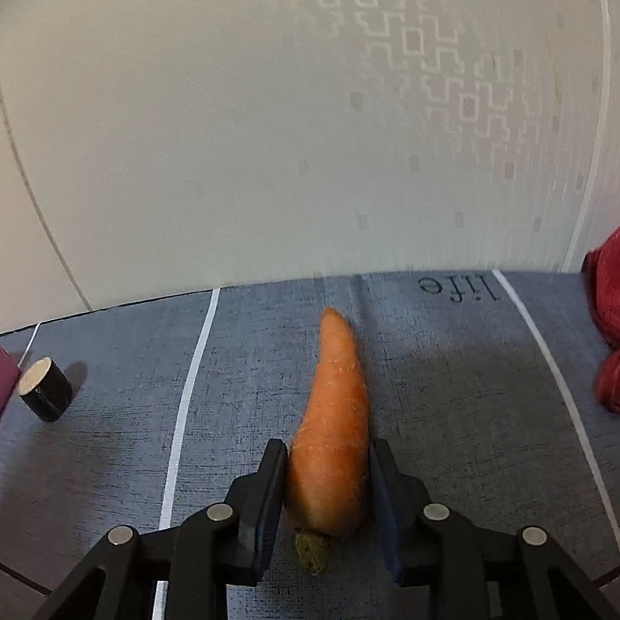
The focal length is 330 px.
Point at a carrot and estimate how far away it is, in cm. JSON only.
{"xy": [326, 477], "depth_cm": 9.8}
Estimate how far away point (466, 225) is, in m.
0.188
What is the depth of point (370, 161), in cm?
15.8
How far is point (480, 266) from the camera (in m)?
0.211
